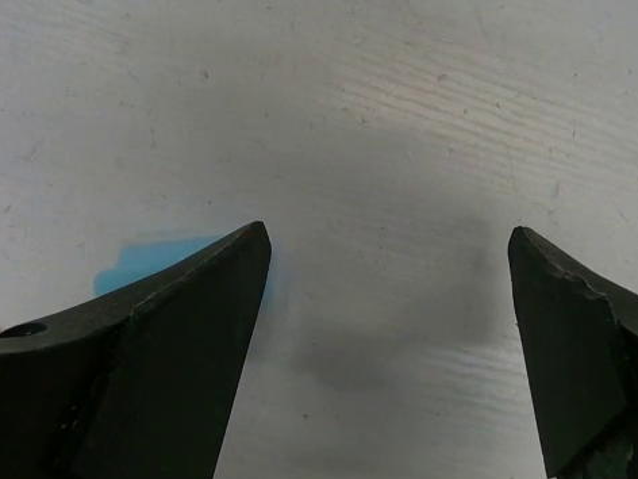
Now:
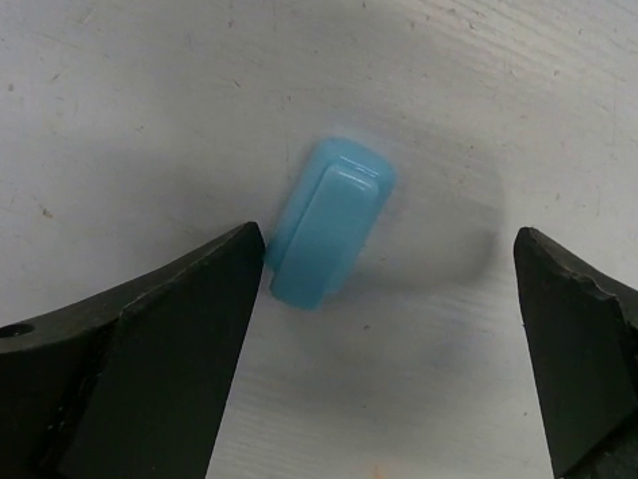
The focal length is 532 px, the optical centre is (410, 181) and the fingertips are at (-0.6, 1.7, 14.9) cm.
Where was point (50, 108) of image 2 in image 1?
[3, 236]
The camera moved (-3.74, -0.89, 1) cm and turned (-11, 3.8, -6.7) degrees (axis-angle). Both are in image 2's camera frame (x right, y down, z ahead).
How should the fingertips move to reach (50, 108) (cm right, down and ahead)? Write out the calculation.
Match in image 1: (3, 236)
Lens distortion: small
With the camera's turn undone = (3, 236) rotated by (11, -3.8, 6.7) degrees = (-57, 81)
Parallax in x = -57 - 50 = -107 px
Pixels from centre = -57 - 410 = -467 px
Depth = (focal length * move right - pixels from centre * move ahead) / parallax = (532 * (-3.74) - (-467) * 1) / (-107) = (-1989.68 - (-467)) / (-107) = -1522.68 / (-107) = 14.2 cm
Right of the camera = (x - centre x) * depth / focal length = (50 - 410) * 14.2 / 532 = -9.6 cm
Down from the camera = (y - centre y) * depth / focal length = (108 - 181) * 14.2 / 532 = -1.9 cm
Offset = (right, down, depth) - fingertips = (-9.6, -1.9, 14.2) - (-0.6, 1.7, 14.9) = (-9.0, -3.6, -0.7) cm
Would the fingertips close on that exact spot? no
